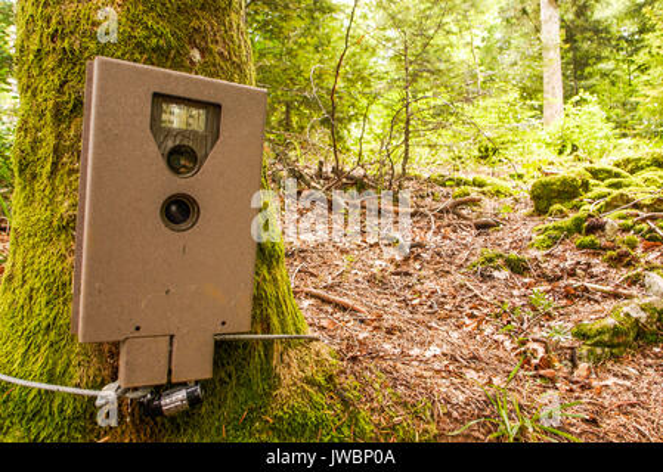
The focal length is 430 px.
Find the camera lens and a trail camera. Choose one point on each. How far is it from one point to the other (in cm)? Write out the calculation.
Camera lens: pixel (179, 213), depth: about 38.9 cm
Trail camera: pixel (164, 217), depth: about 38.0 cm
Gap in the image plane: about 1.1 cm
Depth gap = 38.9 - 38.0 = 0.9 cm
Total distance = sqrt(gap in the image plane^2 + depth gap^2) = sqrt(1.1^2 + 0.9^2) = 1.4 cm
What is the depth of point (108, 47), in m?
0.465
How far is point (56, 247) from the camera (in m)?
0.469
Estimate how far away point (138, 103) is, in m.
0.363
